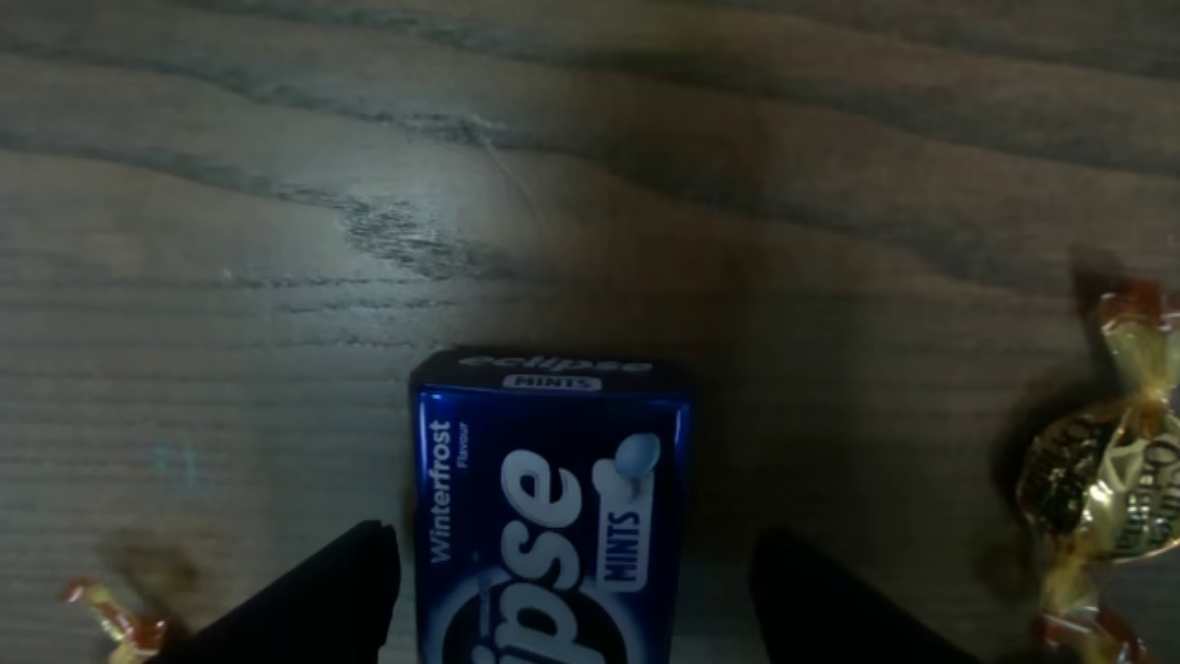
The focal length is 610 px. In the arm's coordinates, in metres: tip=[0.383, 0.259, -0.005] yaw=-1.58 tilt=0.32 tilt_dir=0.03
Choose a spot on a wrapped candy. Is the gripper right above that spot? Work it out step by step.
Wrapped candy: at (1099, 471)
Spot straight below the gripper: (588, 523)
Gap right in the image ≈ 0.077 m
Gap up in the image ≈ 0.014 m
Image right, in the arm's axes = (cos(yaw), sin(yaw)) = (cos(-1.58), sin(-1.58)) = (-0.009, -1.000)
Image up, in the arm's axes = (-sin(yaw), cos(yaw)) = (1.000, -0.009)
Move = gap right × image right + gap up × image up = 0.077 × (-0.009, -1.000) + 0.014 × (1.000, -0.009) = (0.013, -0.077) m
New position = tip + move = (0.383, 0.259) + (0.013, -0.077) = (0.396, 0.182) m
Distance to move = √(0.013² + (-0.077)²) = 0.078 m
Lined up (within 0.02 m)? 0.078 ≥ 0.02, so no
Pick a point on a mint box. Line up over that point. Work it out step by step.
Mint box: at (550, 498)
Spot straight below the gripper: (588, 523)
Gap right in the image ≈ -0.005 m
Gap up in the image ≈ 0.012 m
Image right, in the arm's axes = (cos(yaw), sin(yaw)) = (cos(-1.58), sin(-1.58)) = (-0.009, -1.000)
Image up, in the arm's axes = (-sin(yaw), cos(yaw)) = (1.000, -0.009)
Move = gap right × image right + gap up × image up = -0.005 × (-0.009, -1.000) + 0.012 × (1.000, -0.009) = (0.012, 0.005) m
New position = tip + move = (0.383, 0.259) + (0.012, 0.005) = (0.395, 0.264) m
Distance to move = √(0.012² + 0.005²) = 0.013 m
Lined up before the move (within 0.02 m)? 0.013 < 0.02, so yes
